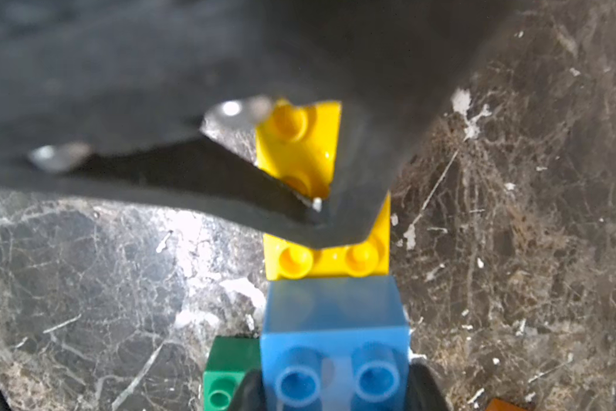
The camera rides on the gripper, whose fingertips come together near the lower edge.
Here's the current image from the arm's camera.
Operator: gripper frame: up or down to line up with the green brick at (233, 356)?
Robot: It's down in the gripper's frame.
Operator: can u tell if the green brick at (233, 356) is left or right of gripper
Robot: I'd say left.
